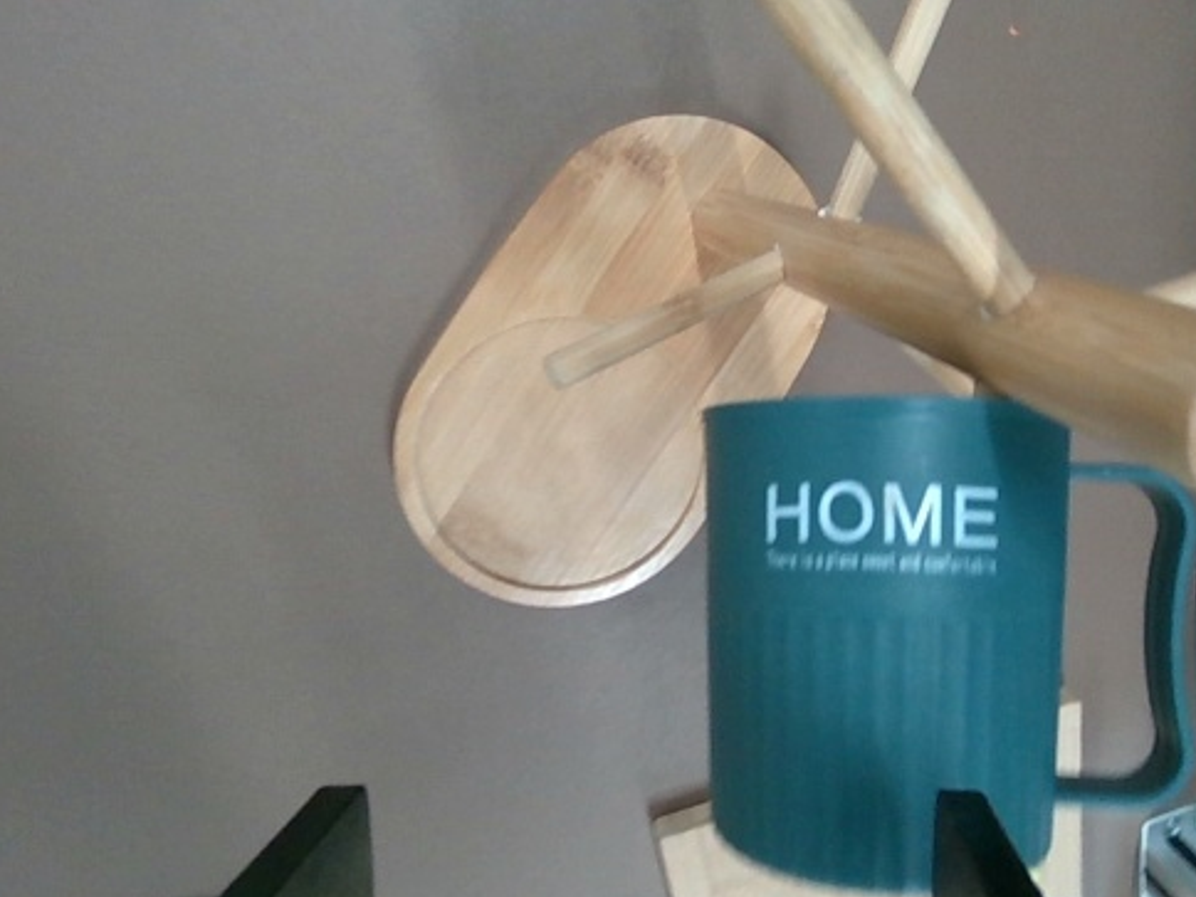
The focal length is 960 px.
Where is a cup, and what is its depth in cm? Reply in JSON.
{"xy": [888, 670], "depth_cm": 18.2}
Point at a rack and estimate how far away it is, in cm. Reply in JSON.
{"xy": [557, 426], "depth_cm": 39.9}
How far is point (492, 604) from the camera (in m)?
0.427
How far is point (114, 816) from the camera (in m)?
0.415
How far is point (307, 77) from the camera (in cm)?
33.8
